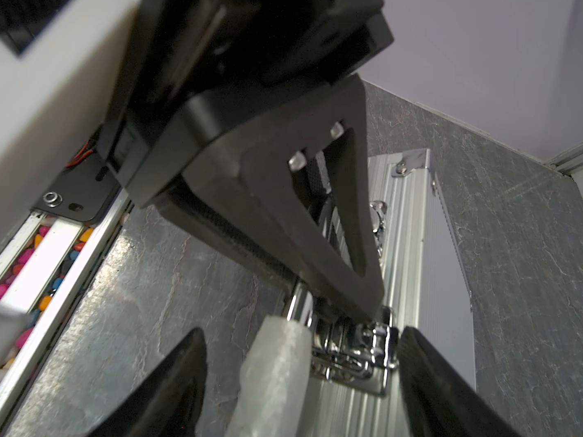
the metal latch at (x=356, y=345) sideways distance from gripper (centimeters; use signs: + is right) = 2.0
